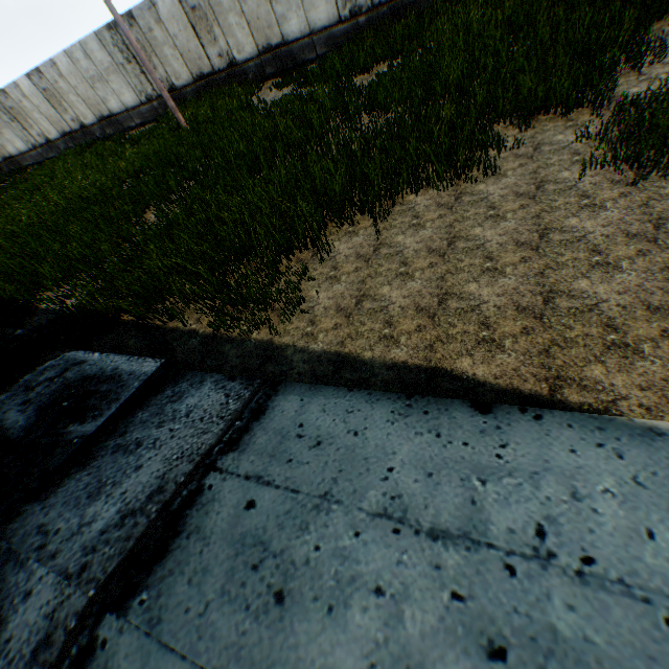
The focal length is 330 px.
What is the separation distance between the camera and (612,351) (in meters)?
2.80

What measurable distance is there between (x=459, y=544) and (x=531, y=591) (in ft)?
1.30

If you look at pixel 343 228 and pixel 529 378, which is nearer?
pixel 529 378

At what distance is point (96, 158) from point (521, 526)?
19.5 metres

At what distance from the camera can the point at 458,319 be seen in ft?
11.5

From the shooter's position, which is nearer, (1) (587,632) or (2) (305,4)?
(1) (587,632)

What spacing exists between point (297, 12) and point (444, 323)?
14795mm

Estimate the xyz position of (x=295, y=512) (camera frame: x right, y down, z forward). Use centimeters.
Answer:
(-29, 131, 245)

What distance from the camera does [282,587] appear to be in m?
2.06

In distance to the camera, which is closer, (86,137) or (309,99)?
(309,99)

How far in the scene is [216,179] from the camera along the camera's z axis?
834cm

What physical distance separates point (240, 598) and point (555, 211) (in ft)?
16.0

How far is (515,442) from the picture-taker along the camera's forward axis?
2514 millimetres

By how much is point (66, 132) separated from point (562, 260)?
1055 inches

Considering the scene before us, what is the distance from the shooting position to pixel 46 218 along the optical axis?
35.7 ft

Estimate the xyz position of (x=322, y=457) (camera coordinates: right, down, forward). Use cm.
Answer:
(-10, 103, 280)

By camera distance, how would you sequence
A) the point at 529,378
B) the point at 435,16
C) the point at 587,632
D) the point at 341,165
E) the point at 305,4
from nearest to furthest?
the point at 587,632 → the point at 529,378 → the point at 341,165 → the point at 435,16 → the point at 305,4

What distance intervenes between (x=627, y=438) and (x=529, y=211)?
2.92m

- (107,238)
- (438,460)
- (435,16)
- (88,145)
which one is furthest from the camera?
(88,145)

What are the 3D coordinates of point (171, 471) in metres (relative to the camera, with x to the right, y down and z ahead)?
(-1.48, 1.25, 3.05)

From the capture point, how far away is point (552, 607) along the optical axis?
5.61 feet

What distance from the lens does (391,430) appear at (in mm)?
2875

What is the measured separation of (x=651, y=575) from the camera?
1725 mm
